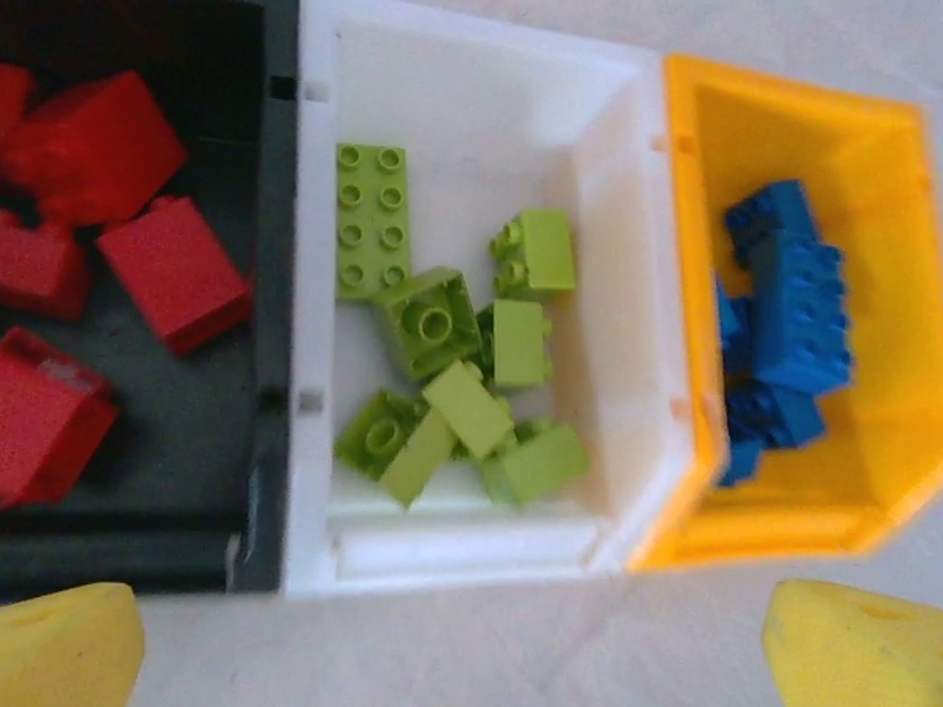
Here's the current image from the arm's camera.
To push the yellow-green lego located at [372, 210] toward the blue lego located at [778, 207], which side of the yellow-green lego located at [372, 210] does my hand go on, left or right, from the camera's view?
Left.
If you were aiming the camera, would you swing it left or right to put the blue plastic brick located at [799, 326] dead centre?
Right.
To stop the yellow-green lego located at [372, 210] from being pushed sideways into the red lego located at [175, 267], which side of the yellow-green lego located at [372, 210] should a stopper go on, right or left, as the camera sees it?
Left.
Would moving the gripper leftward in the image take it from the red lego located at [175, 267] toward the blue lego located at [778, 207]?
No.
